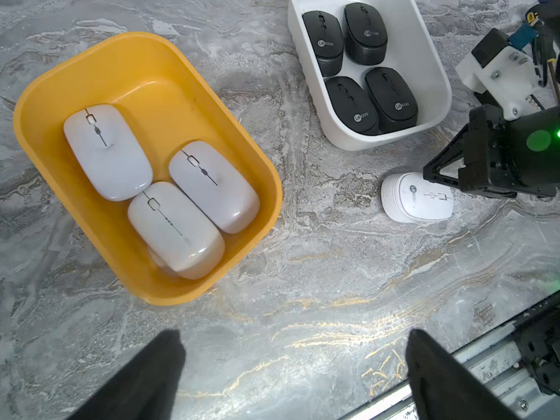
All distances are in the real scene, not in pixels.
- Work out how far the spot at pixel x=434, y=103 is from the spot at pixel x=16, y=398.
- 0.527 meters
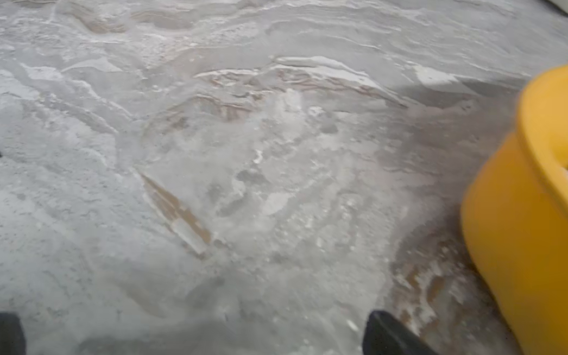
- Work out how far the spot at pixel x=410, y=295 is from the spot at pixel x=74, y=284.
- 0.141 meters
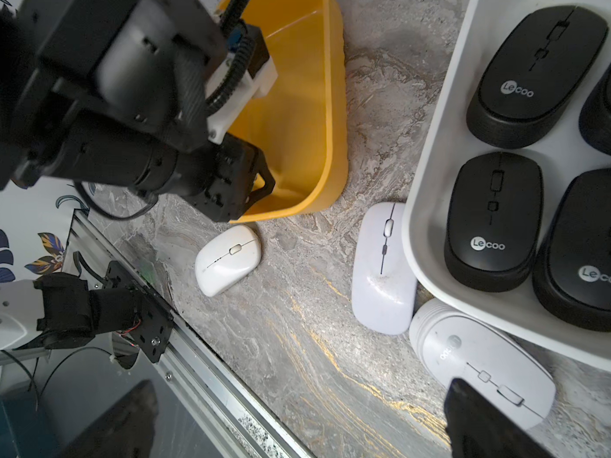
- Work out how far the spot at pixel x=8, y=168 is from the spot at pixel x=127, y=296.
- 0.353 meters
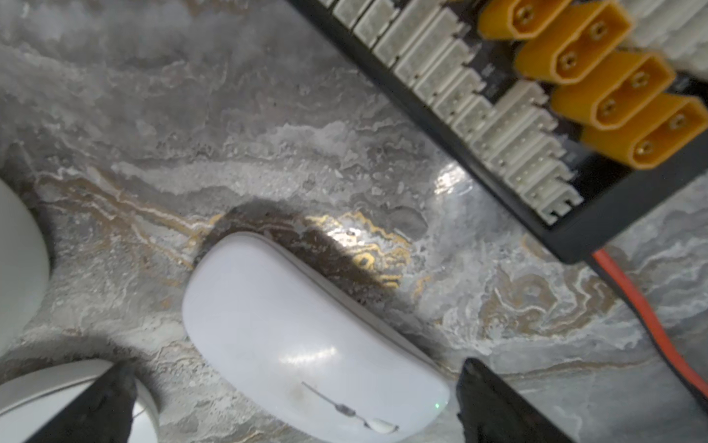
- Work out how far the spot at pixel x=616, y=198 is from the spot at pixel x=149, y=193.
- 0.149 meters
